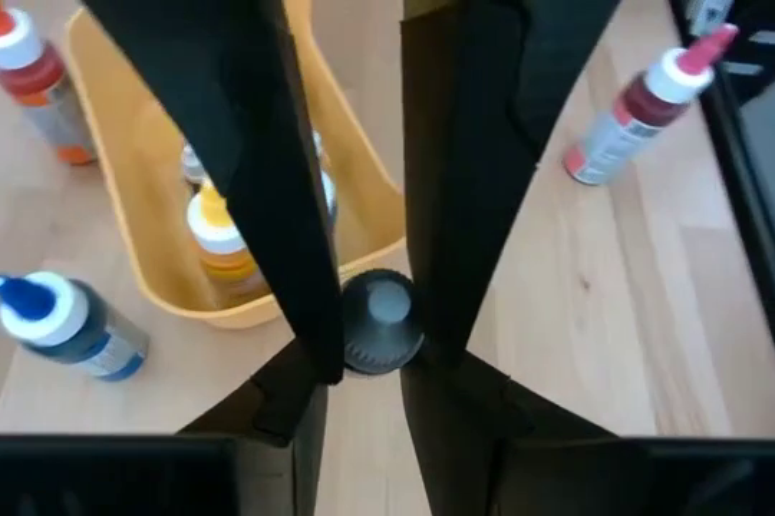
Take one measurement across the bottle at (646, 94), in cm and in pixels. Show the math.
True span ≈ 3.3 cm
Opposite edges: (633, 79), (670, 120)
Span in the image = √((670 - 633)² + (120 - 79)²) = 55 px
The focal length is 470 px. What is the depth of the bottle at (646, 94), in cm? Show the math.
Distance = focal length × true span / span in the image = 470 × 3.3 / 55 = 28.2 cm
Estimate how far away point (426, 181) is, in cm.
6.4
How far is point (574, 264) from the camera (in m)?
0.31
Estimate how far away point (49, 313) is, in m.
0.18
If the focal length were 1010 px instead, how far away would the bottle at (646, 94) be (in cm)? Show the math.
Distance = focal length × true span / span in the image = 1010 × 3.3 / 55 = 60.6 cm
